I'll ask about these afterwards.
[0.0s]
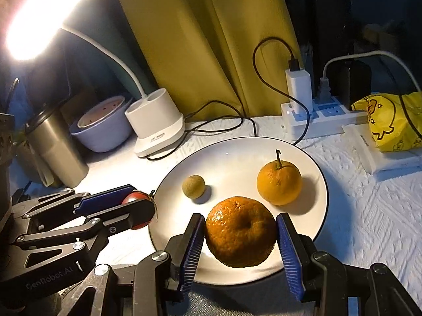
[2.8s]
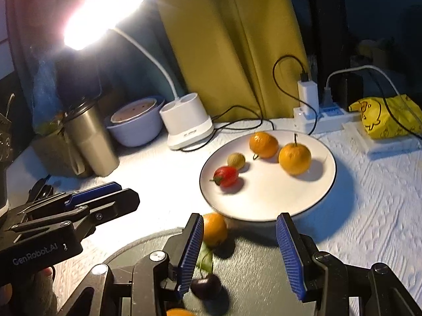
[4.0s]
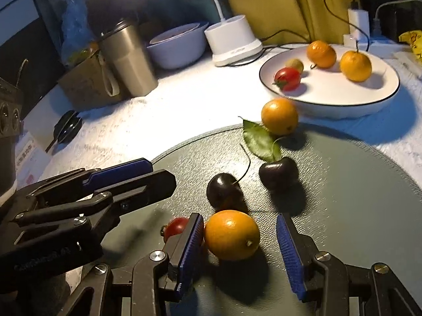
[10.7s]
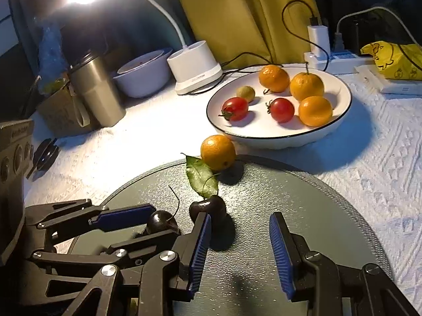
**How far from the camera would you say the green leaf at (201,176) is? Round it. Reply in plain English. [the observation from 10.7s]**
From the lens, the green leaf at (201,176) is about 20 cm away.

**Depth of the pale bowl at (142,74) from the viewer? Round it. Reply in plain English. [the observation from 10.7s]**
Seen from the camera, the pale bowl at (142,74) lies at a depth of 35 cm.

